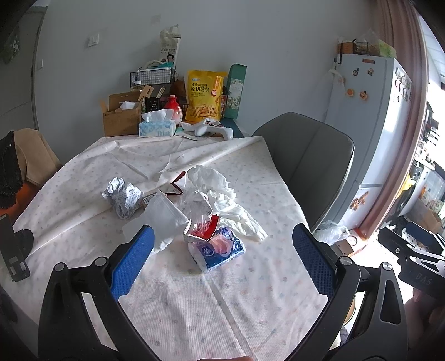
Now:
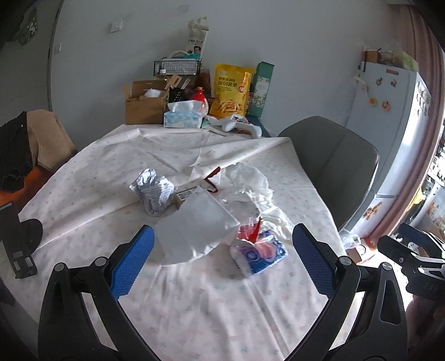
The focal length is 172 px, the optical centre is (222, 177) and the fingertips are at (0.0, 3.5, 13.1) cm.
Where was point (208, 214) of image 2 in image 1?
[163, 214]
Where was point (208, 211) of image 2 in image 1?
[163, 211]
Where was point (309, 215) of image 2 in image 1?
[274, 211]
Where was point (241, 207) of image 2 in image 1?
[198, 207]
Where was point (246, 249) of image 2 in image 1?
[202, 245]
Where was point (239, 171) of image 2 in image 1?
[199, 173]
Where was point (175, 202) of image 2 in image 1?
[142, 206]
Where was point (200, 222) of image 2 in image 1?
[157, 221]
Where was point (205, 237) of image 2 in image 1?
[160, 234]
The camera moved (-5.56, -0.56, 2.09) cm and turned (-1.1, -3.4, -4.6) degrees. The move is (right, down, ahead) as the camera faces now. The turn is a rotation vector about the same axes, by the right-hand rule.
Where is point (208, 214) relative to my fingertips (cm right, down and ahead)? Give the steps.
Match in image 1: (163, 214)
Lens distortion: too large to triangulate
Estimated depth ≈ 21.3 cm
Right of the camera = (x − centre x) × depth / focal length = (208 − 222) × 21.3 / 172 = -1.7 cm
Down from the camera = (y − centre y) × depth / focal length = (214 − 177) × 21.3 / 172 = 4.6 cm
Offset = (right, down, depth) − fingertips = (-1.7, 4.6, 21.3) − (0.0, 3.5, 13.1) = (-1.7, 1.1, 8.2) cm
Would closing now pinch that exact spot? no
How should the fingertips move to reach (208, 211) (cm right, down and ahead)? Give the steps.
Match in image 1: (163, 211)
Lens distortion: too large to triangulate
Estimated depth ≈ 21.6 cm
Right of the camera = (x − centre x) × depth / focal length = (208 − 222) × 21.6 / 172 = -1.8 cm
Down from the camera = (y − centre y) × depth / focal length = (211 − 177) × 21.6 / 172 = 4.3 cm
Offset = (right, down, depth) − fingertips = (-1.8, 4.3, 21.6) − (0.0, 3.5, 13.1) = (-1.8, 0.8, 8.5) cm
Would closing now pinch that exact spot? no
